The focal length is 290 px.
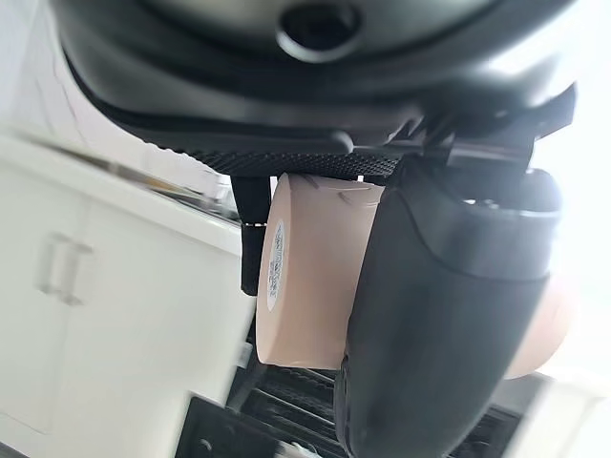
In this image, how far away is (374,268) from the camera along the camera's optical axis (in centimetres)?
7.2

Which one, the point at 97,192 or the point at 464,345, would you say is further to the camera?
the point at 97,192

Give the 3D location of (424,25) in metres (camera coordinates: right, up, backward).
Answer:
(0.015, 0.030, -0.041)

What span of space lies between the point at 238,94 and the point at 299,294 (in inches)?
2.26

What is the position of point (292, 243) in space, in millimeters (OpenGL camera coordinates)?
(-8, -2, -89)

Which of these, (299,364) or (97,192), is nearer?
(299,364)

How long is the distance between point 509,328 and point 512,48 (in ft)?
0.169

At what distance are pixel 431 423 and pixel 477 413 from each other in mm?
11

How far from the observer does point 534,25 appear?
0.040 metres

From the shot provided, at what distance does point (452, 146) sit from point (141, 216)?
622 mm

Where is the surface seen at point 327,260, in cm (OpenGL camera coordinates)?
(0.3, -0.7, -8.8)

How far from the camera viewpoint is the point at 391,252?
0.217 ft

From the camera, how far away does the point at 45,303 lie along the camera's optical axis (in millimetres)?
631

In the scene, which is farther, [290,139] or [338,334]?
[338,334]

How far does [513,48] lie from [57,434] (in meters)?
1.012

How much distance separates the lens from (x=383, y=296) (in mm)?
69

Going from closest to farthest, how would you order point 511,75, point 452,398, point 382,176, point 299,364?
point 511,75 < point 452,398 < point 299,364 < point 382,176

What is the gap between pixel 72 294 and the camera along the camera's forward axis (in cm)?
61.4

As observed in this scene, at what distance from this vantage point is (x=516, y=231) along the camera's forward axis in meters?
0.053

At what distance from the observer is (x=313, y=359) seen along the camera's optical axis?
0.292 ft

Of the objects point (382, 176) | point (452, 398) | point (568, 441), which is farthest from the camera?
point (568, 441)

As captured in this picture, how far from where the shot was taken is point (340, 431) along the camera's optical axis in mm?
90

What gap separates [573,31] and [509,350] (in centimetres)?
5.8
